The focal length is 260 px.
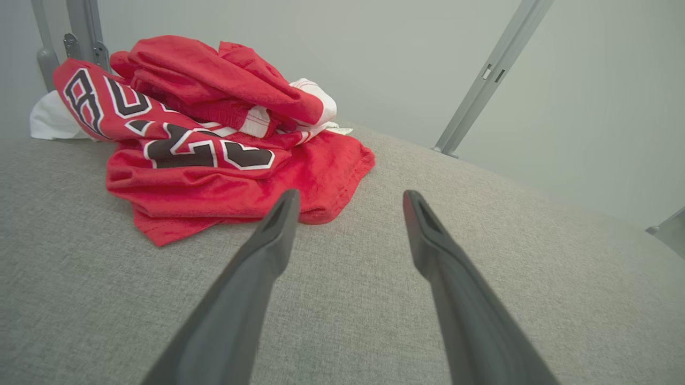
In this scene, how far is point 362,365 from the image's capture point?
155mm

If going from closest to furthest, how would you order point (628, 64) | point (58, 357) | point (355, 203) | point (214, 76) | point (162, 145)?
point (58, 357) < point (162, 145) < point (214, 76) < point (355, 203) < point (628, 64)

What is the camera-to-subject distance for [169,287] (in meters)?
0.153

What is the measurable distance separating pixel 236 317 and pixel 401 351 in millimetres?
144

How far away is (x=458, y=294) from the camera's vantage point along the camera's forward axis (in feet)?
0.223

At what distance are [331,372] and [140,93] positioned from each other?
241 mm

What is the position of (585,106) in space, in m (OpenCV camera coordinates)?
(0.654, -0.212, 0.677)

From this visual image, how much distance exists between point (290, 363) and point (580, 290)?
0.298 m

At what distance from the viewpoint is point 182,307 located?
148 millimetres

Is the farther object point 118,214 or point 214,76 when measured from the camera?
point 214,76

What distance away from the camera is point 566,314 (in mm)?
229

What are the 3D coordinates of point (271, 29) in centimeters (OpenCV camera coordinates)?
(-16.6, -36.7, 60.9)

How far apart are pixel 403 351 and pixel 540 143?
85.1 cm

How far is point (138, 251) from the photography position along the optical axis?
0.536ft

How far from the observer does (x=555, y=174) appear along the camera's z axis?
0.826 meters

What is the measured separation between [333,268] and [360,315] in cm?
3.7

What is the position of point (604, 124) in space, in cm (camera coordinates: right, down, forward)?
(72.8, -16.7, 69.1)

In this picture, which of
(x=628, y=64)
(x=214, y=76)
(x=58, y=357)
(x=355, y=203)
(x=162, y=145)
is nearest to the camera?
(x=58, y=357)

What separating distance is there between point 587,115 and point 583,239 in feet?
1.829

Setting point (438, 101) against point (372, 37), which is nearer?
point (372, 37)

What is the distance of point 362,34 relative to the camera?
62.3 cm

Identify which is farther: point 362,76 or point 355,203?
point 362,76

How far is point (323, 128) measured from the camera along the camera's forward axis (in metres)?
0.293
